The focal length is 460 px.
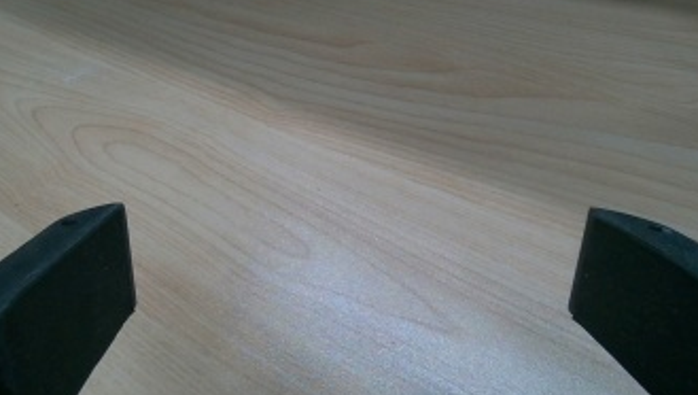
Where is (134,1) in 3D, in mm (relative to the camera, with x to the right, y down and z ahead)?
(-136, -125, 279)

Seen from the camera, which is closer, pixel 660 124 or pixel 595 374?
pixel 595 374

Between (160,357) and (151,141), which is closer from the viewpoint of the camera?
(160,357)

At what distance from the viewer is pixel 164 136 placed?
0.189m

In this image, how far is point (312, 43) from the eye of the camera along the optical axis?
0.244 metres

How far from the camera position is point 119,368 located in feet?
0.407

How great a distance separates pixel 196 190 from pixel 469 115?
0.120 metres

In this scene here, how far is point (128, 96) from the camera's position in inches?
8.17

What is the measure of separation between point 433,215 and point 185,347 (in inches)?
3.62

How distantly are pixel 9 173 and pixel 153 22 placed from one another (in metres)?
0.129

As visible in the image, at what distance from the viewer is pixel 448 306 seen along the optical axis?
5.57 inches

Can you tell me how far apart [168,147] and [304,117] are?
59mm

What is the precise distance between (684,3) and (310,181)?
0.263 metres

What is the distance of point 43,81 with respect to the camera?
8.49 inches

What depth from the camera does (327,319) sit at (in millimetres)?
137

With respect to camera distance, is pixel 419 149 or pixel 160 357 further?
pixel 419 149

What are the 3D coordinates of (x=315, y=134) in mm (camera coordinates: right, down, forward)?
(-14, -26, 192)

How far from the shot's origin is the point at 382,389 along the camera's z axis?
124 millimetres

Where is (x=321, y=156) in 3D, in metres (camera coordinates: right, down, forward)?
(-0.011, -0.017, 0.184)

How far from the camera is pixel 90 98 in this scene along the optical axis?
20.6 centimetres
